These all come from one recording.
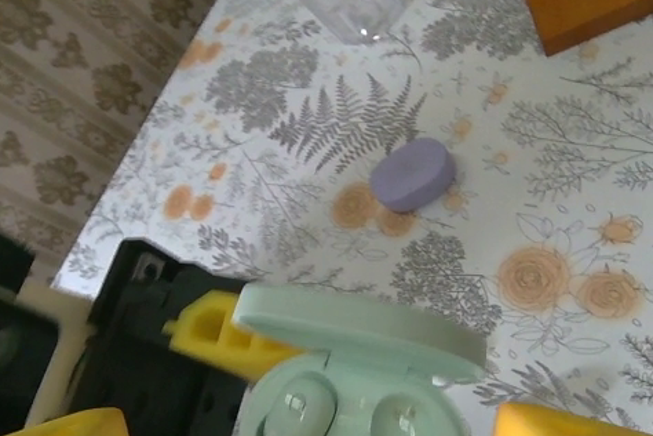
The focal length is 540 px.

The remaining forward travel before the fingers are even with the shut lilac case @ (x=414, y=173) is 28.1 centimeters.
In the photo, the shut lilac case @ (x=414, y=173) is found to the right of the gripper.
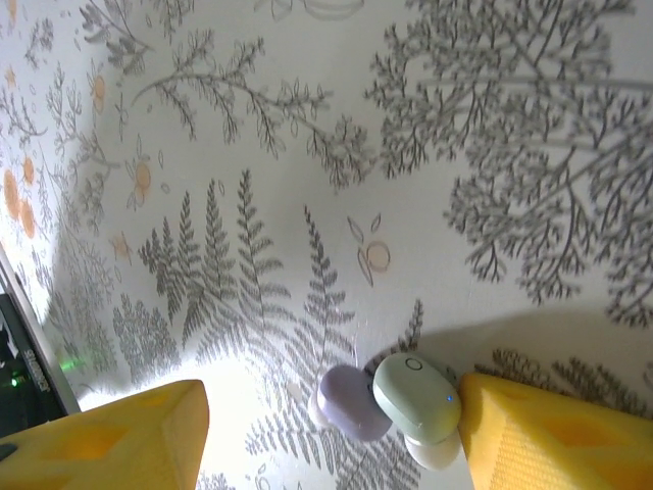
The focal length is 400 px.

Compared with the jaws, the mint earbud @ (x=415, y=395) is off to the right.
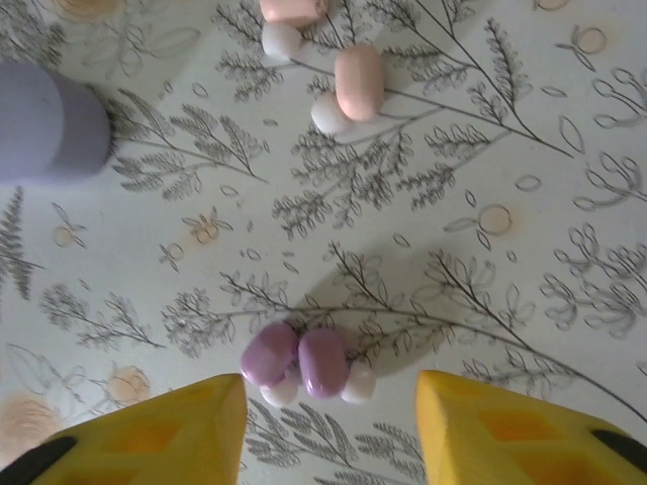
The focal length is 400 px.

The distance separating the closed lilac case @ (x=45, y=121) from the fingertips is 12.1 centimeters.
